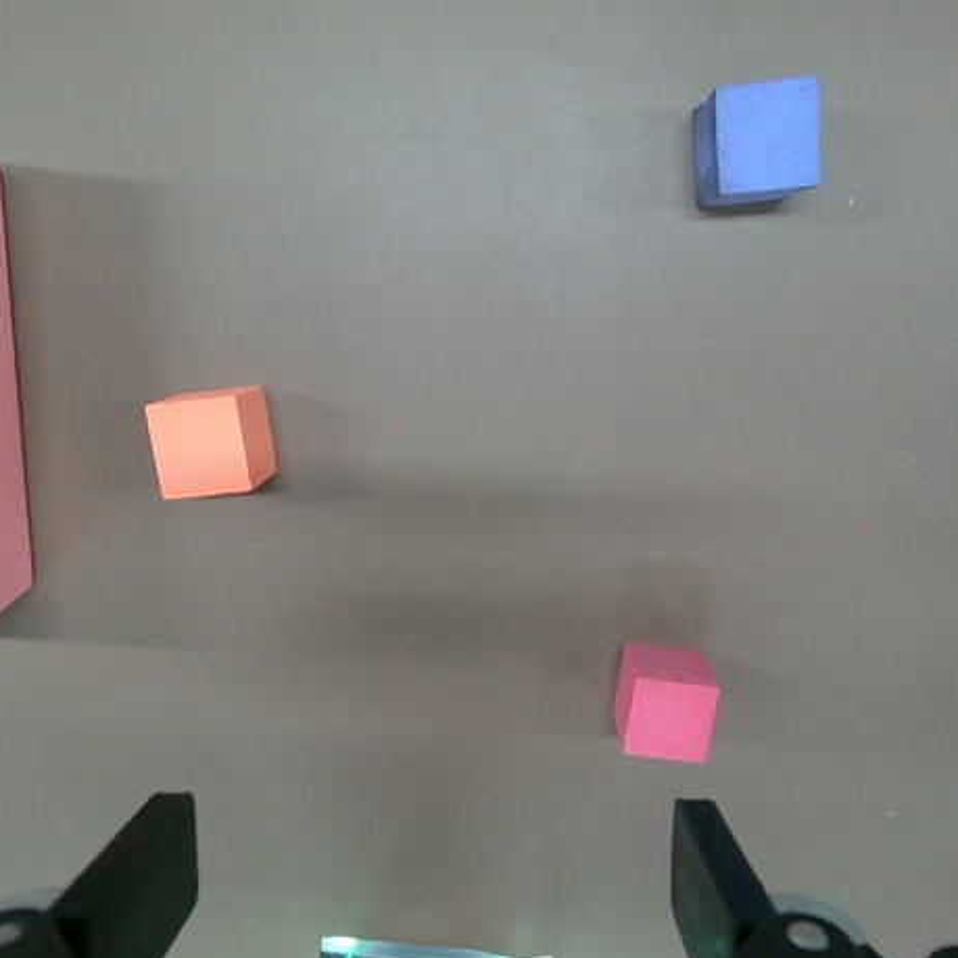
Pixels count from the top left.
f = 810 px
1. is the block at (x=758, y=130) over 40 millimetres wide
Yep
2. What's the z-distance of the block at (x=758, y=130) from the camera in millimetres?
459 millimetres
